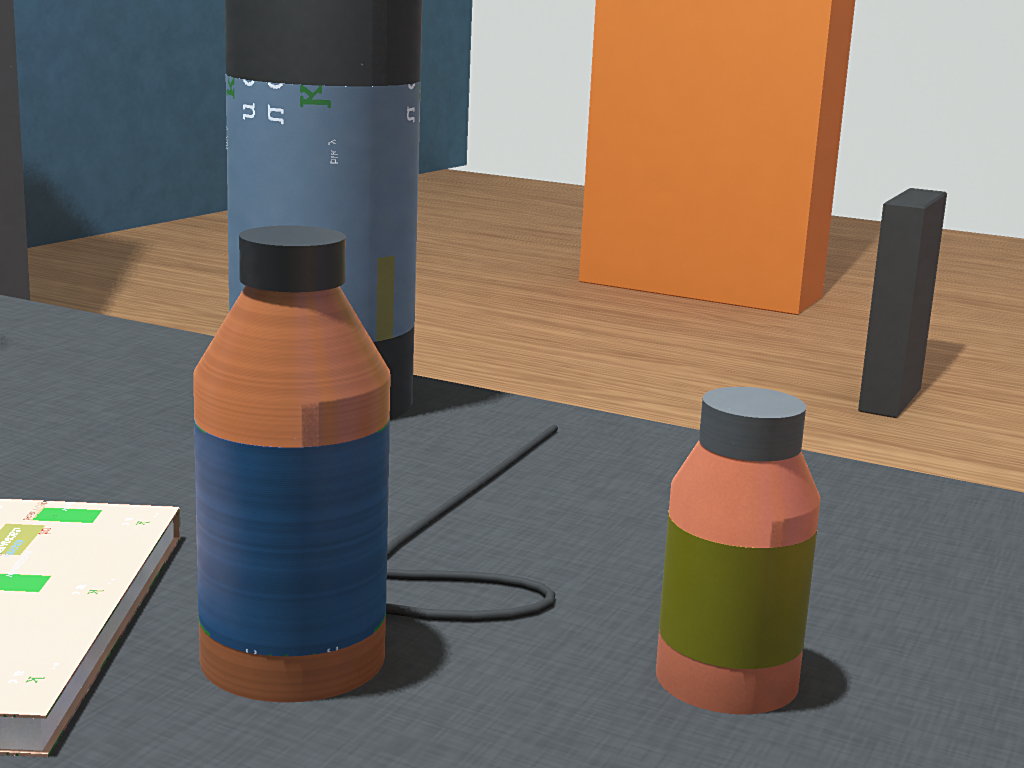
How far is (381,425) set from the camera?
40.7cm

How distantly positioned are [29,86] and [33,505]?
11.635ft

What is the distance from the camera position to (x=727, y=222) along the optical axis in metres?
3.54

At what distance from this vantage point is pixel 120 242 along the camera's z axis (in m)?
3.99

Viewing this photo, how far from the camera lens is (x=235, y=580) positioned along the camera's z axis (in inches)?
15.86

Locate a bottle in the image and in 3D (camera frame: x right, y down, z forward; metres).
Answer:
[291,478], at (-0.061, 0.026, 0.391)

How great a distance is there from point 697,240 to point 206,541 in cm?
325.1

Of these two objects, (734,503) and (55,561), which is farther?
(55,561)

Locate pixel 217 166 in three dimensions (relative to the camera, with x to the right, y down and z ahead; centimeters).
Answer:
(-93.5, -69.1, 446.5)

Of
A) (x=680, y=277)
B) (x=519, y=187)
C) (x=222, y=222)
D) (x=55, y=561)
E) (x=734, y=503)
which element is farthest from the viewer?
(x=519, y=187)

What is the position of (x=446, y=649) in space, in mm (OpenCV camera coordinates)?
(-21, 84, 447)

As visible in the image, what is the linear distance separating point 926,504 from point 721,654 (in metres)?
0.21

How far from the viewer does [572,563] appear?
51.5 centimetres

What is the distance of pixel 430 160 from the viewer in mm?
5516

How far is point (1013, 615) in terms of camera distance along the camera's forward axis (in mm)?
489

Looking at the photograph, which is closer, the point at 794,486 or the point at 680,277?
the point at 794,486

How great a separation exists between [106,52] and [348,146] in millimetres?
3635

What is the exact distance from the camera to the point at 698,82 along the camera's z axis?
348.2cm
